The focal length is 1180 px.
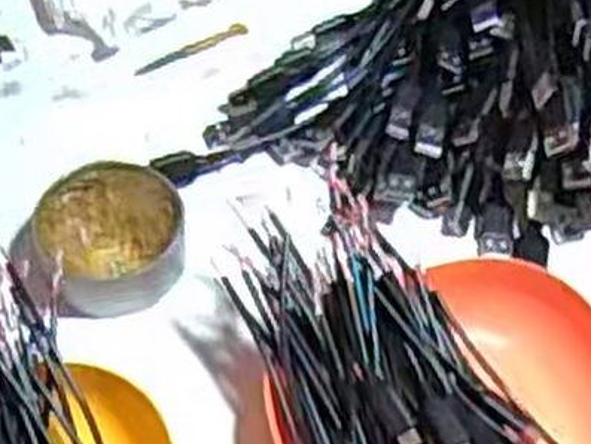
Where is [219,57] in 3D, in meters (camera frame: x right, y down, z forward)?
(-0.038, -0.082, 0.590)

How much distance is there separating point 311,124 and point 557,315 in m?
0.150

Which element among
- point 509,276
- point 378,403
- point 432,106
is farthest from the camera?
point 432,106

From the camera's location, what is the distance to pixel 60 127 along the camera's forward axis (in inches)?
22.07

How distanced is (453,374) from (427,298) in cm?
3.2

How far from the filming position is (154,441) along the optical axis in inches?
16.95

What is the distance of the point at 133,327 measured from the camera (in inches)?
19.30

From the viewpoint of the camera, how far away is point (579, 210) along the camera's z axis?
51.7 centimetres

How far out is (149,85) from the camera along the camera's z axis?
1.903ft

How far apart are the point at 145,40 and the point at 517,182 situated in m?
0.200

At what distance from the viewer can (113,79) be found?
0.583 m

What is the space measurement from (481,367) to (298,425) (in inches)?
3.09

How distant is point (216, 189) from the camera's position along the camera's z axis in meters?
0.538

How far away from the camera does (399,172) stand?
0.527 metres

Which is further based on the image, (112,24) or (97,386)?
(112,24)

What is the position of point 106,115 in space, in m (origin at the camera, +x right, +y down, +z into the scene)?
(-0.091, -0.051, 0.565)

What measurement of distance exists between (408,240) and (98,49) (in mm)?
190

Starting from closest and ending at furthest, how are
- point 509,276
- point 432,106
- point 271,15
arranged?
point 509,276, point 432,106, point 271,15

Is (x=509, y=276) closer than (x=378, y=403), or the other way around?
(x=378, y=403)

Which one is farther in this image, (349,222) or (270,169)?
(270,169)

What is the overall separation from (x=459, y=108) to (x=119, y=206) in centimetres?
15.8

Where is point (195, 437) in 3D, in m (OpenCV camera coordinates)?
(-0.039, 0.085, 0.462)

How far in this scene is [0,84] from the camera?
580mm
